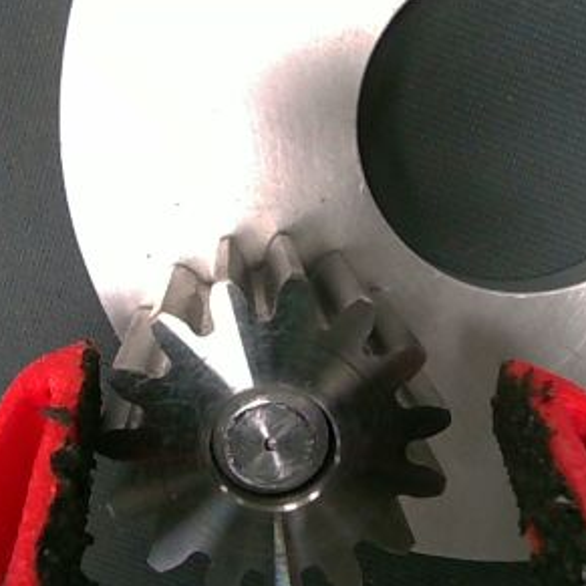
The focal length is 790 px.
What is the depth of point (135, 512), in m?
0.091
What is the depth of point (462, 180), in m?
0.130
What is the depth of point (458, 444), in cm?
12.0
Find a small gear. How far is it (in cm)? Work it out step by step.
Location: (276, 415)
Edge pixels: (157, 532), (393, 316)
Apparent size = √((393 − 157)² + (532 − 316)²) = 320 px
Physical size ≈ 3.7 cm
Distance from the camera = focal length × physical size ÷ apparent size = 790 × 3.7 ÷ 320 = 9.1 cm
